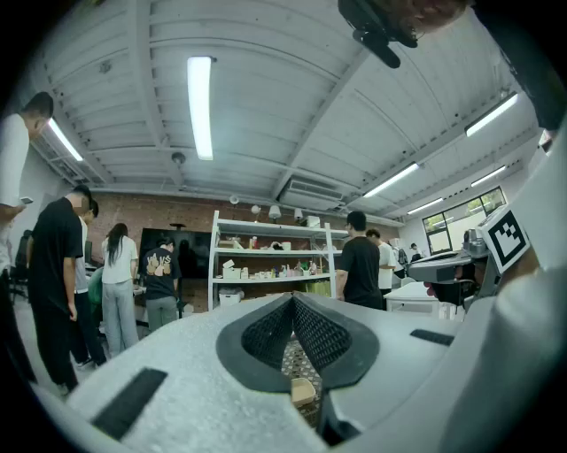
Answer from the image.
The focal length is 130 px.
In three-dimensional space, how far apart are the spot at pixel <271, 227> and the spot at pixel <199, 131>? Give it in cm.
around 159 cm

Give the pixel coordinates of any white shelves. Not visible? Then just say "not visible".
<275, 257>

